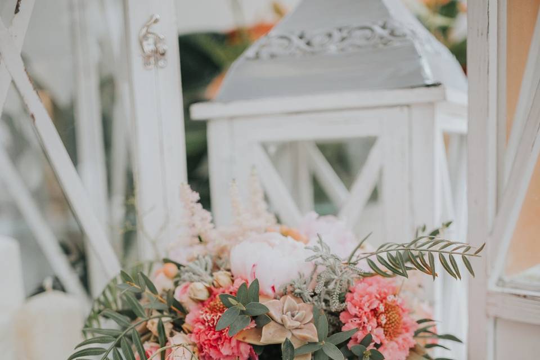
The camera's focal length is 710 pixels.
The breadth of the metal door latch is about 30 millimeters.
To fit around the white peony at [270, 260], the fingers should spread 79 millimeters.
The true length of the metal door latch, not its pixel size, is 63 millimeters.
distance from the scrollwork on lantern roof at [332, 40] to the metal door latch at [152, 45] is roughly 216 millimeters
The length of the scrollwork on lantern roof is about 205 millimeters.
Of the green stem at [413, 250] and the scrollwork on lantern roof, the one nearer the lens is the green stem.
